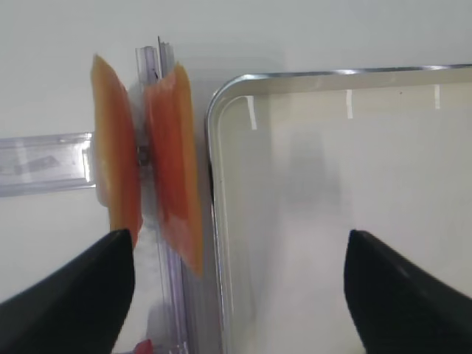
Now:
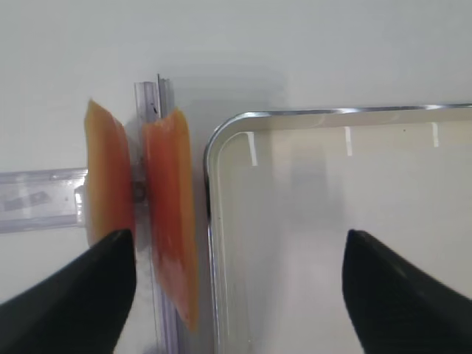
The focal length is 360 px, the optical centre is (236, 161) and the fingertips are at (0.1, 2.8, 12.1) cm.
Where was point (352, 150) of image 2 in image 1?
[352, 113]
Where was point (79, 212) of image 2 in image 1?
[88, 174]
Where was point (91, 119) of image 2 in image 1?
[97, 75]
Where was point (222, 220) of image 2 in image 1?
[223, 183]
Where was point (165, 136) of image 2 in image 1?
[167, 95]
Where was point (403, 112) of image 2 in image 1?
[399, 73]
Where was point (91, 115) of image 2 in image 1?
[97, 70]
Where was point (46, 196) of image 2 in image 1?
[54, 160]
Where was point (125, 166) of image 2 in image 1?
[129, 129]
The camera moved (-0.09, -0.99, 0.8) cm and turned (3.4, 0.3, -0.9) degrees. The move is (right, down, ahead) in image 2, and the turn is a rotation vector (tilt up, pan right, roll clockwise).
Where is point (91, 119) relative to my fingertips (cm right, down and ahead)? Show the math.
Same point in image 1: (97, 75)
Lens distortion: small
Corrected for the turn = (97, 75) rotated by (-3.4, -0.3, 0.9) degrees = (98, 95)
Shift in y = 95 - 119 = -24 px
Pixels from centre = 95 - 161 = -66 px
Depth = (focal length * move down - pixels from centre * move ahead) / shift = (360 * (-0.99) - (-66) * 0.8) / (-24) = (-356.4 - (-52.8)) / (-24) = -303.6 / (-24) = 12.7 cm
Right of the camera = (x - centre x) * depth / focal length = (91 - 236) * 12.7 / 360 = -5.1 cm
Down from the camera = (y - centre y) * depth / focal length = (119 - 161) * 12.7 / 360 = -1.5 cm
Offset = (right, down, depth) - fingertips = (-5.1, -1.5, 12.7) - (0.1, 2.8, 12.1) = (-5.2, -4.3, 0.6) cm
Between the fingers? no
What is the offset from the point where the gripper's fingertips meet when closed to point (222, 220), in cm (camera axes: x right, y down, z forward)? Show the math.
Same point in image 1: (223, 183)
Lens distortion: small
Corrected for the turn = (223, 183) rotated by (-3.4, -0.3, 0.9) degrees = (221, 204)
Shift in y = 204 - 220 = -16 px
Pixels from centre = 204 - 161 = 43 px
Depth = (focal length * move down - pixels from centre * move ahead) / shift = (360 * (-0.99) - 43 * 0.8) / (-16) = (-356.4 - 34.4) / (-16) = -390.8 / (-16) = 24.4 cm
Right of the camera = (x - centre x) * depth / focal length = (222 - 236) * 24.4 / 360 = -0.9 cm
Down from the camera = (y - centre y) * depth / focal length = (220 - 161) * 24.4 / 360 = 4.0 cm
Offset = (right, down, depth) - fingertips = (-0.9, 4.0, 24.4) - (0.1, 2.8, 12.1) = (-1.0, 1.2, 12.3) cm
Between the fingers? no
